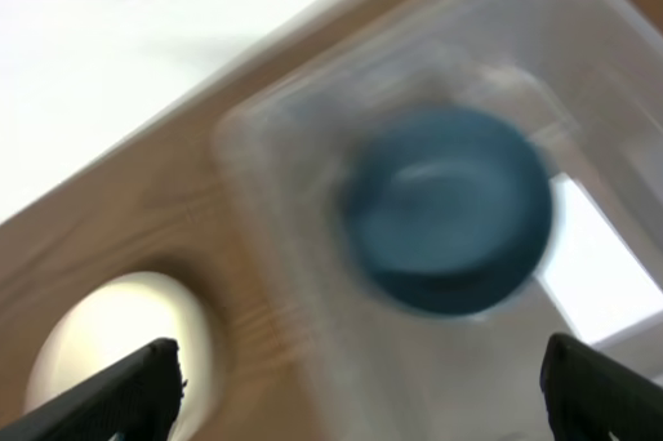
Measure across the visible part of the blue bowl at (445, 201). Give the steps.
True size ≈ 15.8 cm
Opposite edges: (401, 303), (494, 118)
Apparent size = √((494 - 401)² + (303 - 118)²) = 207 px
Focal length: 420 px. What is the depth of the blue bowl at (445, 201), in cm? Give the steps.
Distance = focal length × true size / apparent size = 420 × 15.8 / 207 = 32.1 cm
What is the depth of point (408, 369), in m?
0.350
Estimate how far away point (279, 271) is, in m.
0.409
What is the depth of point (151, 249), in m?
0.459
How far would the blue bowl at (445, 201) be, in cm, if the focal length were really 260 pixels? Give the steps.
Distance = focal length × true size / apparent size = 260 × 15.8 / 207 = 19.8 cm
